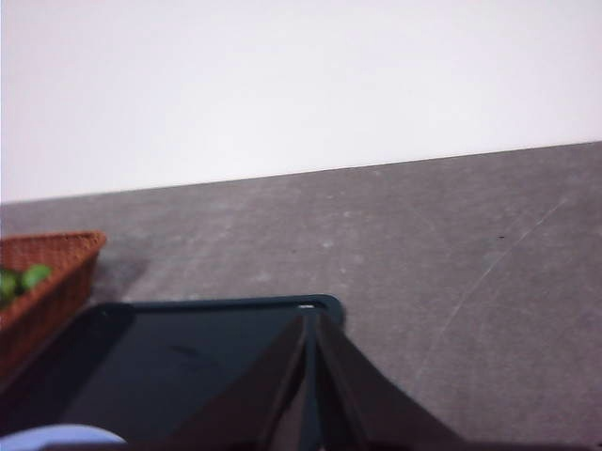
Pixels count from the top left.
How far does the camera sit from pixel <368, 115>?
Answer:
Around 67.5 cm.
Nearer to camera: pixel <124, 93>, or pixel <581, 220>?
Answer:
Pixel <581, 220>.
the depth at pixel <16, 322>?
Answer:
Around 34.9 cm.
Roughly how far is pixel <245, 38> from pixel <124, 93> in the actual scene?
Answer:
Around 22.8 cm.
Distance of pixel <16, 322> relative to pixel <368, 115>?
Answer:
Around 53.3 cm.
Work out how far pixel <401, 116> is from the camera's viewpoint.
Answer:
Around 67.0 cm.
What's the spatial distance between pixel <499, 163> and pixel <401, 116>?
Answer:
Around 16.3 cm.
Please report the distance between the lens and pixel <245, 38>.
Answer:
Around 64.7 cm.
